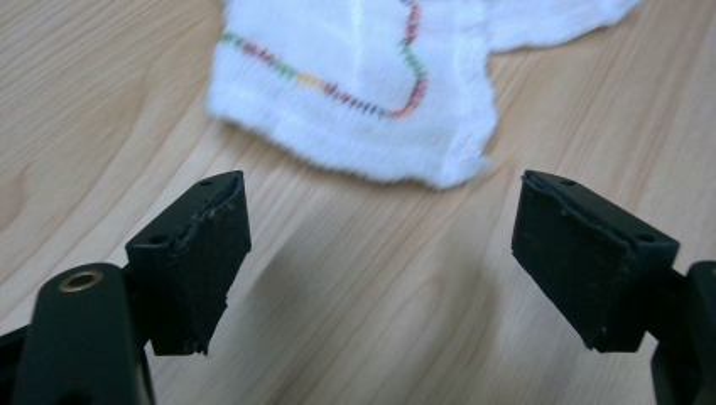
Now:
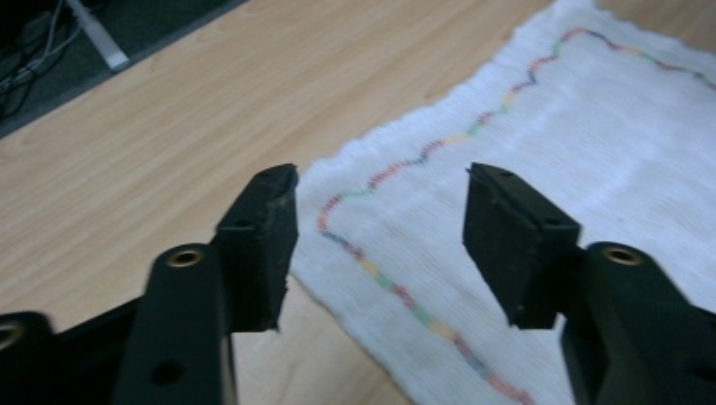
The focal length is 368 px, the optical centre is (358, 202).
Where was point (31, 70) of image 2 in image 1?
out of view
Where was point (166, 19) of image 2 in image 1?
out of view
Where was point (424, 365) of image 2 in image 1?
out of view
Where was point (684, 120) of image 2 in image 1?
out of view
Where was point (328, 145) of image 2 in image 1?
out of view
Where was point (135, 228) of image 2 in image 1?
out of view
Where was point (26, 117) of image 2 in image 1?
out of view
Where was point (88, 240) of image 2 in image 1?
out of view
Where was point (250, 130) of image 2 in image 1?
out of view
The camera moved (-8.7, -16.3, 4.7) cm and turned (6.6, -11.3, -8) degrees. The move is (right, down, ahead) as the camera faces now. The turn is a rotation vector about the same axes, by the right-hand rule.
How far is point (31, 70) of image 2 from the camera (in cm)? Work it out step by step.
Match in image 1: out of view, so can't triangulate
Depth by eye ≈ 136.3 cm
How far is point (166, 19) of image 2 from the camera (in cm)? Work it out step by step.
Match in image 1: out of view, so can't triangulate
Depth by eye ≈ 147.9 cm
